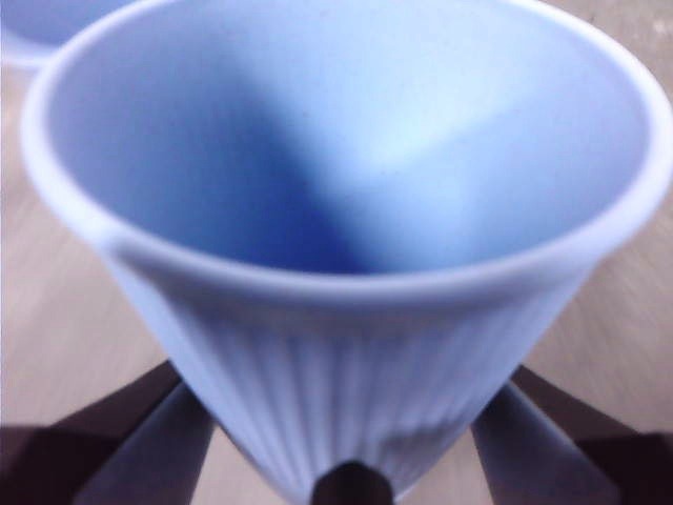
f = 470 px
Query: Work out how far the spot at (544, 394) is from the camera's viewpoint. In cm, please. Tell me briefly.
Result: Along the camera's viewing axis, the spot at (544, 394) is 8.5 cm out.
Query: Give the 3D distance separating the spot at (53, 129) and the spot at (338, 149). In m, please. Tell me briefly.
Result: The estimated distance from the spot at (338, 149) to the spot at (53, 129) is 0.063 m.
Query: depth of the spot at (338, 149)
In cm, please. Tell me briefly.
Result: In camera coordinates, the spot at (338, 149) has a depth of 11.1 cm.
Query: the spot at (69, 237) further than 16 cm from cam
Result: yes
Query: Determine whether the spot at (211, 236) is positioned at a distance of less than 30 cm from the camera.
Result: yes
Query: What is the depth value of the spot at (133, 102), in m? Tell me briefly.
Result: The camera sees the spot at (133, 102) at a depth of 0.078 m.
